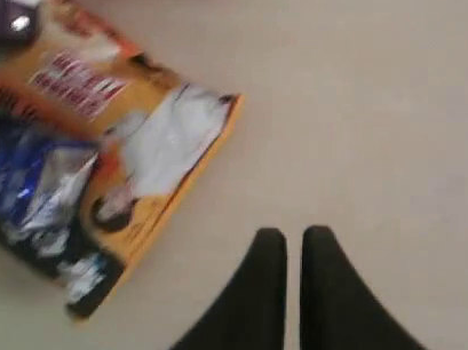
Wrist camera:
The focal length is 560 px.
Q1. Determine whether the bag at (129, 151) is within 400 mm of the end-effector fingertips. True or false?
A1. true

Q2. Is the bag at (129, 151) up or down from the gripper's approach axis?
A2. down

